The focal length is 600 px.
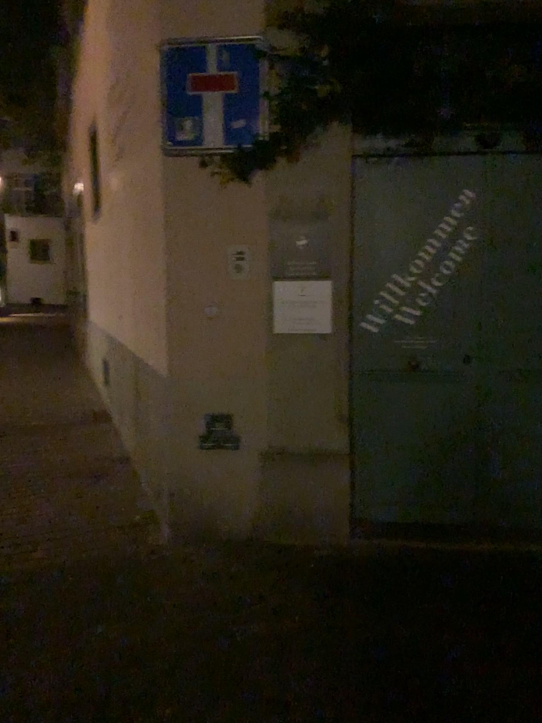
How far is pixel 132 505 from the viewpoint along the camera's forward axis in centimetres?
382

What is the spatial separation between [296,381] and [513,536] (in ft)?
4.70

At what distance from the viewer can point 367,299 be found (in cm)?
311

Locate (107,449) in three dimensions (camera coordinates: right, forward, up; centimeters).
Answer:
(-133, 491, -78)

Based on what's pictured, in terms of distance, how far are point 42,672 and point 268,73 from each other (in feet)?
9.20

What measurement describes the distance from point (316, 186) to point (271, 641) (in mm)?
2116

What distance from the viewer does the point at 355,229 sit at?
3053mm

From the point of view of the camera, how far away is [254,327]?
3211 millimetres

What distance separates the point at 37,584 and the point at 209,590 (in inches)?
34.1

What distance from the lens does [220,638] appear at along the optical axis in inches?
94.3

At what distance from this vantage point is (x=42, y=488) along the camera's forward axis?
415 cm

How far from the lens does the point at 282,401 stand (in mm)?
3240

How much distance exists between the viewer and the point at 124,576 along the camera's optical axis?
9.67 feet

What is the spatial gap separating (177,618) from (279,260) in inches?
69.4

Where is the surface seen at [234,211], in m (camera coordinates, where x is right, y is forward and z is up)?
(-0.19, 3.18, 0.75)

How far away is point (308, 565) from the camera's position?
295cm

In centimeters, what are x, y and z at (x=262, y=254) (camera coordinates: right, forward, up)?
(-4, 312, 52)

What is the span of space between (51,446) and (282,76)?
138 inches
